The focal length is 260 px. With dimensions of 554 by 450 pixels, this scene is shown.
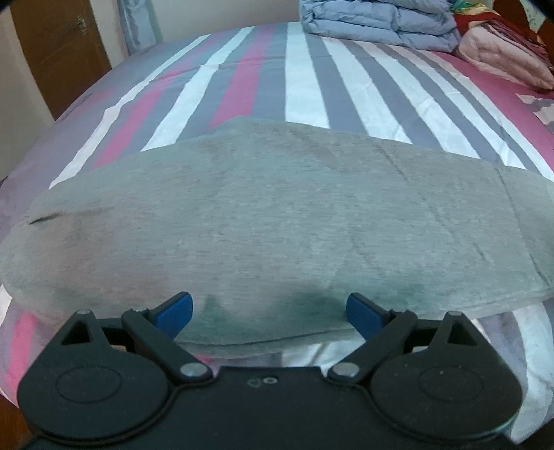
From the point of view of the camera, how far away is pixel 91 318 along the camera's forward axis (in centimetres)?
7.8

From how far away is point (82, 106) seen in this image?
0.554m

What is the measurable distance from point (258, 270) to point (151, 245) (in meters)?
0.101

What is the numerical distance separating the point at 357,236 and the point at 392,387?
0.157m

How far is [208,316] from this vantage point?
0.556 ft

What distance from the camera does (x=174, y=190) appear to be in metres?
0.241

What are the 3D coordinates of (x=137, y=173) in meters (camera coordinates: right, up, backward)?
(-0.156, 0.074, -0.268)

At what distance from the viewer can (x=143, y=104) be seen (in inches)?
16.97

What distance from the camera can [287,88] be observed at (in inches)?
14.66

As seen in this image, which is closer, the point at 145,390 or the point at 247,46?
the point at 145,390

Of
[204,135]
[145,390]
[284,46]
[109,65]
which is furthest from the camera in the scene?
[109,65]

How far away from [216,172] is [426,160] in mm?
231

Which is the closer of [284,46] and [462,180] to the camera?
[462,180]

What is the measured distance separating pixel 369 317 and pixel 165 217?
0.193 m

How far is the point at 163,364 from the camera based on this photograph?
61mm

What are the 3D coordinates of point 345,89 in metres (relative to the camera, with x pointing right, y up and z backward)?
(0.121, 0.237, -0.357)

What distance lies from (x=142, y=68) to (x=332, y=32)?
2.092 feet

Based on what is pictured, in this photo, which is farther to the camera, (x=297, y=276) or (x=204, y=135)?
(x=204, y=135)

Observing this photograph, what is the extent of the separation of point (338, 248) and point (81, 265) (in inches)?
9.57

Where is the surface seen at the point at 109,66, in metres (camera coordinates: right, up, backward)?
(-1.165, 1.231, -1.291)

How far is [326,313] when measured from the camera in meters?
0.163

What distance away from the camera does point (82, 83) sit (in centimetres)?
133.2

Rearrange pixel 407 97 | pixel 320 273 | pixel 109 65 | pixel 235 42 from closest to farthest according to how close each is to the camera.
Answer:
1. pixel 320 273
2. pixel 407 97
3. pixel 235 42
4. pixel 109 65
